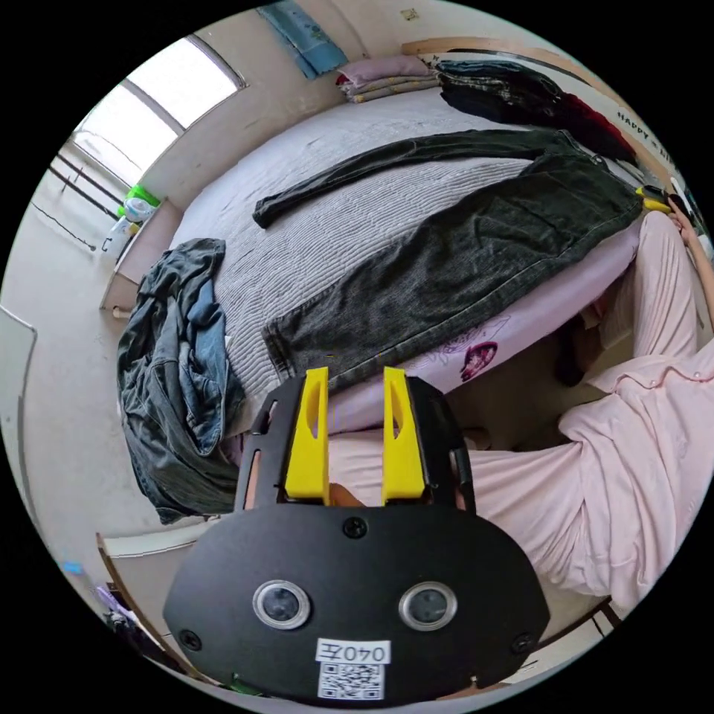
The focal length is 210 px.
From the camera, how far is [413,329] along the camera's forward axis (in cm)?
24.9

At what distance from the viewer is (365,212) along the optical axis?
33.3cm

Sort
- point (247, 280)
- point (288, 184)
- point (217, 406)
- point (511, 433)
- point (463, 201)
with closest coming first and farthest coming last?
point (463, 201), point (217, 406), point (247, 280), point (288, 184), point (511, 433)

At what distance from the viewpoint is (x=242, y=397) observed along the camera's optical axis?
30.8cm

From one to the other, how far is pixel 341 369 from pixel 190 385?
0.937ft

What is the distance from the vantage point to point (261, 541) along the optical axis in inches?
1.59

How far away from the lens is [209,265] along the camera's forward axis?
46.9cm

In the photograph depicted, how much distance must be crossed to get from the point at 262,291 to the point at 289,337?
14.9 cm

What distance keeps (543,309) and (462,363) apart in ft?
0.466

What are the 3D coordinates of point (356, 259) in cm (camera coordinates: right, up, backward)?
(-0.5, 16.2, -30.0)

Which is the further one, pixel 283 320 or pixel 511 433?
pixel 511 433

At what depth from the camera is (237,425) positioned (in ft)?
1.044

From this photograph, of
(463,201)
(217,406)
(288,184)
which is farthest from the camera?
(288,184)

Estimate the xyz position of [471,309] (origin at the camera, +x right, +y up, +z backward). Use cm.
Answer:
(13.8, 6.9, -23.2)

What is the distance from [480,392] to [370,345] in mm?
616

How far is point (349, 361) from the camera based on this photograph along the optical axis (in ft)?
0.866

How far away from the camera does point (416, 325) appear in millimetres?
248

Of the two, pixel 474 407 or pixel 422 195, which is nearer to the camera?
pixel 422 195

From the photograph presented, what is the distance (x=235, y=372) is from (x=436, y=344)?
321 millimetres

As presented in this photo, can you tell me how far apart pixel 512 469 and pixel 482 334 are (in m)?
0.188

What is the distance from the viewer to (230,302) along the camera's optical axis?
396 millimetres

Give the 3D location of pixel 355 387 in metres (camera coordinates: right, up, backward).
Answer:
(-0.005, -0.028, -0.266)

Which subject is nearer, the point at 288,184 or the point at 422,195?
the point at 422,195
